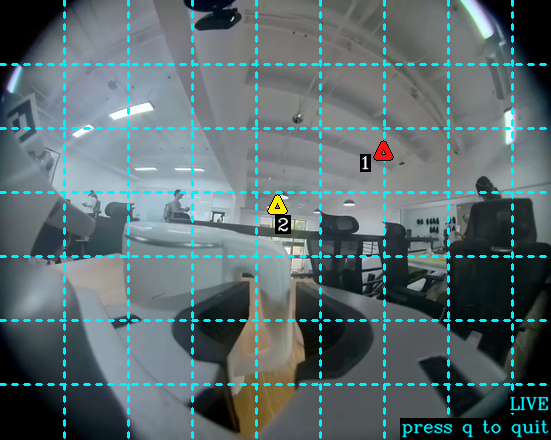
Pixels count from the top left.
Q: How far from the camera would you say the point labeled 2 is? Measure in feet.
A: 22.7 ft.
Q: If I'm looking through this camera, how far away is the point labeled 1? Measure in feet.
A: 10.6 ft.
